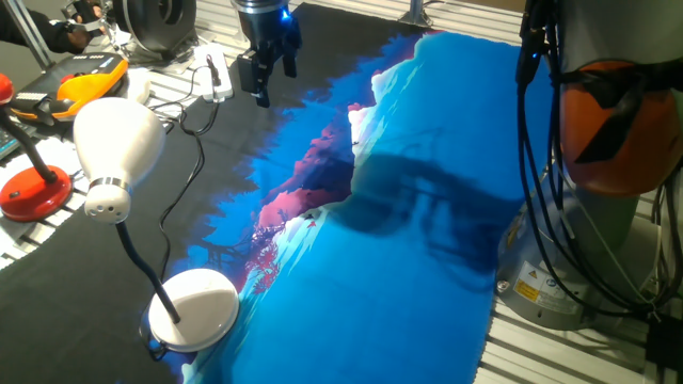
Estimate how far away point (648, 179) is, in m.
0.481
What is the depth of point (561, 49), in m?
0.505
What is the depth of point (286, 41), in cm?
77.0
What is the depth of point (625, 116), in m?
0.466
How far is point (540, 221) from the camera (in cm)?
68.5
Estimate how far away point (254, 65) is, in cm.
72.3
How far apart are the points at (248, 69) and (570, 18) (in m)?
0.438
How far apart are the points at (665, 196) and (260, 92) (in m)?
0.555
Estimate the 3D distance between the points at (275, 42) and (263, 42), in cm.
3.2
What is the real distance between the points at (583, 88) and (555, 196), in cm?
22.8
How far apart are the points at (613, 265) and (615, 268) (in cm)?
1.0
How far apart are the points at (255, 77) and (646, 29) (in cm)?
49.9
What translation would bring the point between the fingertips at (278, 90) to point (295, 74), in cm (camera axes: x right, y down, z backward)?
2.7, -3.1, -1.6
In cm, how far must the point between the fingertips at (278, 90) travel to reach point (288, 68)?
4.5
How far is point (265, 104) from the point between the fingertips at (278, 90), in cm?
5.0
